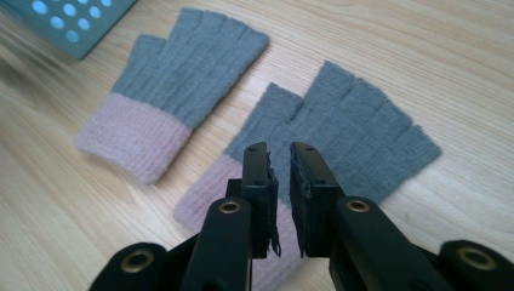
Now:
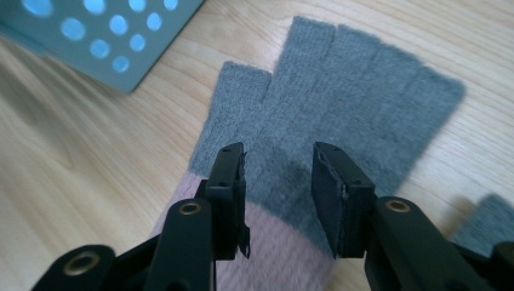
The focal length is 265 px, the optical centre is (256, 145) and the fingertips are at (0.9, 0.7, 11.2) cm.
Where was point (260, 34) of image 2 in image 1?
[164, 21]
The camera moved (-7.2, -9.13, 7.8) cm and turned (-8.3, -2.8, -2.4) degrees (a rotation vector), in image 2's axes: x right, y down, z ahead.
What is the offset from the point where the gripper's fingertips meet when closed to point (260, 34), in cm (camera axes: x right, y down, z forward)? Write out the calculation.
Same point in image 1: (164, 21)
Lens distortion: small
Corrected for the turn = (164, 21) rotated by (8.3, 2.8, 2.4) degrees = (178, -31)
Shift in x = 178 − 260 = -82 px
Pixels from centre = 178 − 256 = -78 px
Depth = (focal length × move right − pixels from centre × move ahead) ÷ shift = (265 × (-7.2) − (-78) × 7.8) ÷ (-82) = (-1908 − (-608.4)) ÷ (-82) = -1299.6 ÷ (-82) = 15.8 cm
Right of the camera = (x − centre x) × depth ÷ focal length = (260 − 256) × 15.8 ÷ 265 = 0.2 cm
Down from the camera = (y − centre y) × depth ÷ focal length = (34 − 145) × 15.8 ÷ 265 = -6.6 cm
Offset = (right, down, depth) − fingertips = (0.2, -6.6, 15.8) − (0.9, 0.7, 11.2) = (-0.7, -7.3, 4.6) cm
Would the fingertips close on that exact spot? no
